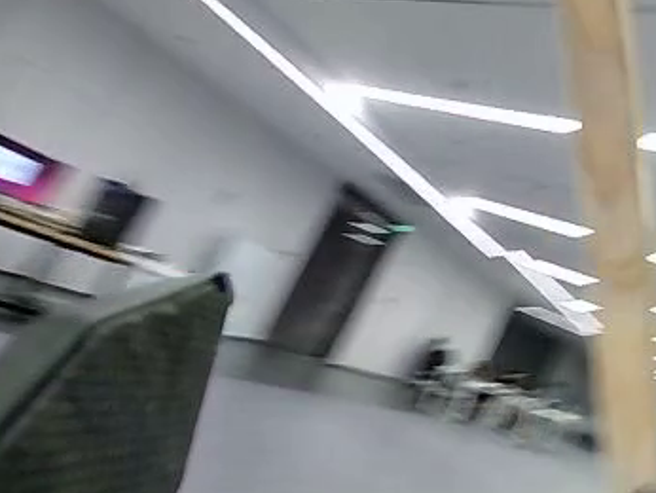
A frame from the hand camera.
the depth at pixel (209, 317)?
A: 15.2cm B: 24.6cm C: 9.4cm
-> C
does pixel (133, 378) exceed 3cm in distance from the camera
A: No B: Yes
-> B
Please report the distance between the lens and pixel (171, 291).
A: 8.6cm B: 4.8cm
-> A
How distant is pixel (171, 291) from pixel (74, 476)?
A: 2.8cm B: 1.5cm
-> A
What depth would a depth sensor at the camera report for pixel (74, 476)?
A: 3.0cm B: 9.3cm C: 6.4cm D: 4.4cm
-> C
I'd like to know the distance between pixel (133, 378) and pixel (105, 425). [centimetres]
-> 0.7cm
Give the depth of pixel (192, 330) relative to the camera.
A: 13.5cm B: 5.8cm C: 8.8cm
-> C
